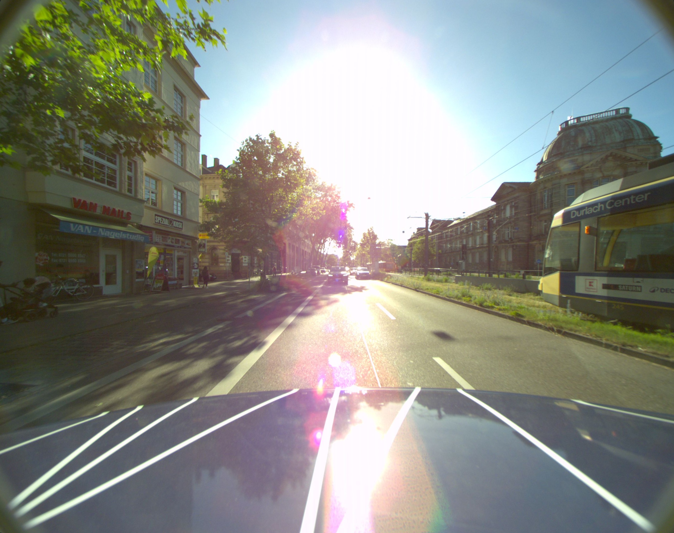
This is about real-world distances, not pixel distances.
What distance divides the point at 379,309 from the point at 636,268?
20.8ft

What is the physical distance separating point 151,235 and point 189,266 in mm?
5061

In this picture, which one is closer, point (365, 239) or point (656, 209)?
point (656, 209)

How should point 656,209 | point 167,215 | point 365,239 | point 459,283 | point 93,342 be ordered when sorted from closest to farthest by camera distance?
point 656,209, point 93,342, point 167,215, point 459,283, point 365,239

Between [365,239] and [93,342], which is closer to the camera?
[93,342]

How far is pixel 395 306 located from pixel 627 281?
6.06m

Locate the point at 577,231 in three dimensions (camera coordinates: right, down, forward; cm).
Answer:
(728, -115, 720)

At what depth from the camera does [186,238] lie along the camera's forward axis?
652 inches

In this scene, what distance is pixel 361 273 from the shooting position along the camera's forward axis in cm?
2967

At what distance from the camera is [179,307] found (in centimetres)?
987

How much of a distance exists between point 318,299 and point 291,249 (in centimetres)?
4860

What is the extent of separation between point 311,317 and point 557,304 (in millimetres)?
7078

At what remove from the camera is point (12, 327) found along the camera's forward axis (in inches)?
240

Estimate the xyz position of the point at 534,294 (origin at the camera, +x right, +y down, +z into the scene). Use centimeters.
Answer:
(605, 79, 730)

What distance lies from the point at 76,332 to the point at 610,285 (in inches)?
498

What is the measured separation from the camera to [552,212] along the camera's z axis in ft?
22.4

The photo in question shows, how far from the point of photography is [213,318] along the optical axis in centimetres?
834

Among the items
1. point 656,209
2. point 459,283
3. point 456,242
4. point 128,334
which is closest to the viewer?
point 656,209

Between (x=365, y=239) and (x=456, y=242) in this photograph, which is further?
(x=456, y=242)

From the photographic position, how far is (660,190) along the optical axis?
4311mm

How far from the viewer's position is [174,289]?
15.4 metres

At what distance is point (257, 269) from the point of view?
35.6 metres

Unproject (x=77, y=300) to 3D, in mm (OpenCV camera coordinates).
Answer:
(-10675, 1281, 9669)
